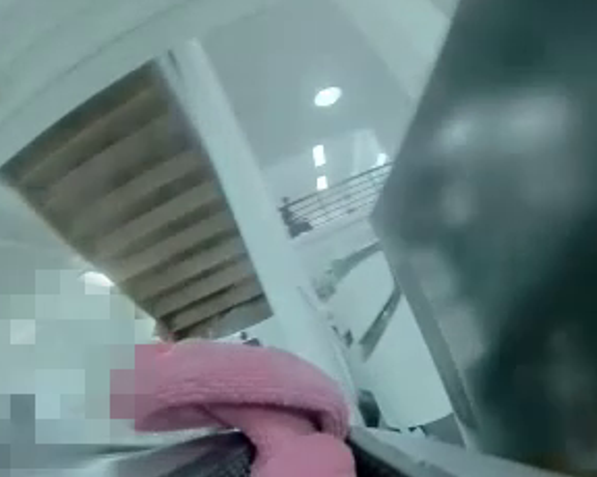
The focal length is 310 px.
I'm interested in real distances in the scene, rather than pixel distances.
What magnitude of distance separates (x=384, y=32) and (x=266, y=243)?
3.393ft

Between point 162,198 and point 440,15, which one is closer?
point 440,15

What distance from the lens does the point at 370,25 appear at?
1.31 metres

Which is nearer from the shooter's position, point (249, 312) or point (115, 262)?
point (249, 312)

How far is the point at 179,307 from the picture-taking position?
284.0 centimetres

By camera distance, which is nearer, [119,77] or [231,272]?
[119,77]

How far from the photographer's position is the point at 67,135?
170.8cm

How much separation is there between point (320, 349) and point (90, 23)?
6.359 ft

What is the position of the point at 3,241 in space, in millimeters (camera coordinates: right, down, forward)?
(-2579, -48, 2146)

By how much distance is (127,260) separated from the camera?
7.966 ft

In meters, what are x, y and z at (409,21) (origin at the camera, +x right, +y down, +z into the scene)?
(0.430, -0.860, 1.093)

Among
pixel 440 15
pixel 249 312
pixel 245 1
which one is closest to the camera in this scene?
pixel 440 15

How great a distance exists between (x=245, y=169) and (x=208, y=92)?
463 mm

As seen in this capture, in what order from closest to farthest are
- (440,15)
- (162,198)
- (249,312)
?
1. (440,15)
2. (249,312)
3. (162,198)

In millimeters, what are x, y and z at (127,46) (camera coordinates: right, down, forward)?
(-846, -986, 1365)

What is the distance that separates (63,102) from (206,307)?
2.12 m

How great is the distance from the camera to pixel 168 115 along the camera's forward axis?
193.2 centimetres

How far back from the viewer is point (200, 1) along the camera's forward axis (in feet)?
4.37

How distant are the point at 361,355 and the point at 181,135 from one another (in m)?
1.79

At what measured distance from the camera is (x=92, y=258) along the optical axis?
7.612ft

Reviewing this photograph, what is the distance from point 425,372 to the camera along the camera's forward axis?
3.944ft

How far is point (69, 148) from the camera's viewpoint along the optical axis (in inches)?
69.17

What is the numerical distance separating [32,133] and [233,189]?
134.2cm
